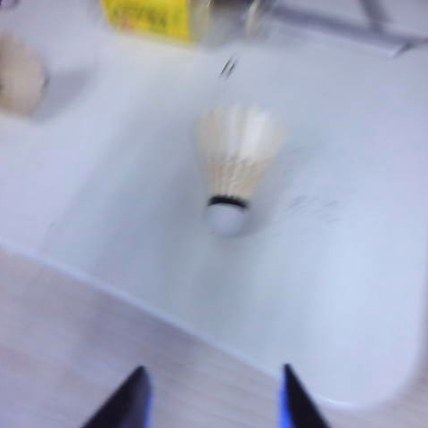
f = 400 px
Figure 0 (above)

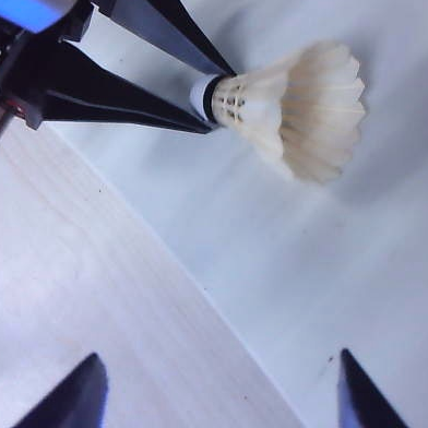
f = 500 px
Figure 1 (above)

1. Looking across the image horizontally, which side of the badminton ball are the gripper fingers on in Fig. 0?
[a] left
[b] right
b
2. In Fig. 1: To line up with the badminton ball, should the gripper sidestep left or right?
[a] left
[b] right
b
